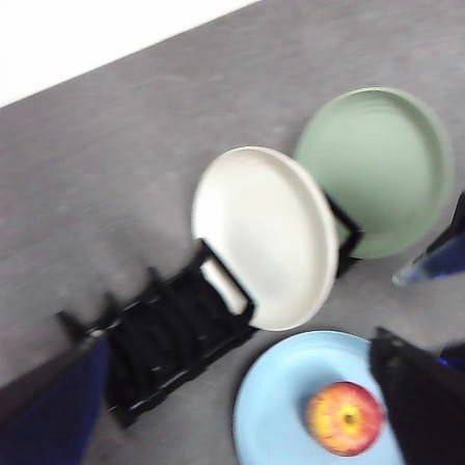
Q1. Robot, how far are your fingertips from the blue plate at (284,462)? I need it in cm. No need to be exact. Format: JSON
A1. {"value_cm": 41}

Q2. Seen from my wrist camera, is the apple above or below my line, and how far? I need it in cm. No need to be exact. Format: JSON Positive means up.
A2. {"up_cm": -24}

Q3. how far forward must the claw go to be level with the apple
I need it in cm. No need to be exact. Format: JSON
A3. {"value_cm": 26}

